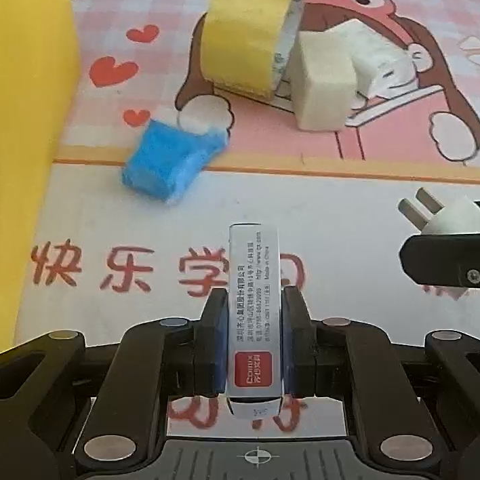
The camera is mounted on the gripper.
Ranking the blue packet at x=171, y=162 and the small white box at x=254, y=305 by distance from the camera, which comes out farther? The blue packet.
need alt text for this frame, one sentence A black two-finger gripper lined up with a narrow printed box, with other small items scattered on a cartoon-patterned surface.
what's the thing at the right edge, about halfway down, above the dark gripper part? It looks like a white plug with two prongs.
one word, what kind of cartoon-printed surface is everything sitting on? Mat
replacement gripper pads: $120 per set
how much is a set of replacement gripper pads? A set costs $120.
